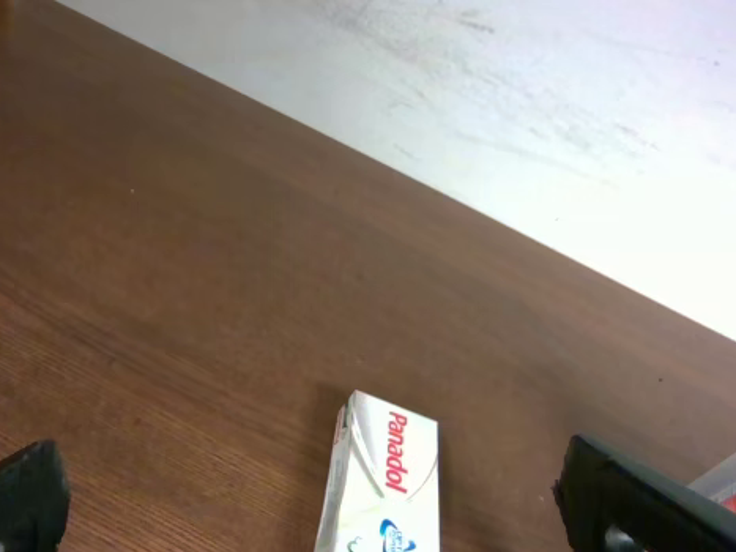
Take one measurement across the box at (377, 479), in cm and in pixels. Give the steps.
Real size ≈ 5.4 cm
Endpoints: (328, 479), (437, 479)
Size in pixels = 437 - 328 = 109 px
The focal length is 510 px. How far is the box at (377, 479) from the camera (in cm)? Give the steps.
Distance = focal length * real size / size in pixels = 510 * 5.4 / 109 = 25.3 cm
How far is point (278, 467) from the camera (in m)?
0.260
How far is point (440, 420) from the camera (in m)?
0.326
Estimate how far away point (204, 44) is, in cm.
59.9
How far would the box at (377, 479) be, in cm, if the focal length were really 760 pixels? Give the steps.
Distance = focal length * real size / size in pixels = 760 * 5.4 / 109 = 37.7 cm
